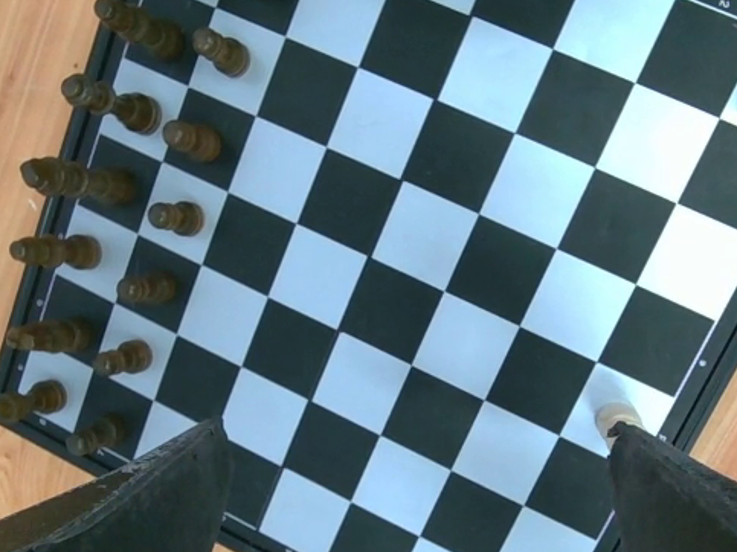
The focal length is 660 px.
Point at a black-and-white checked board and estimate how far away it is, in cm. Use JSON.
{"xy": [505, 191], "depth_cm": 27.4}
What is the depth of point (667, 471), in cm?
11.6
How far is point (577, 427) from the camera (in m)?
0.283
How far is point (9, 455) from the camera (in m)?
0.364
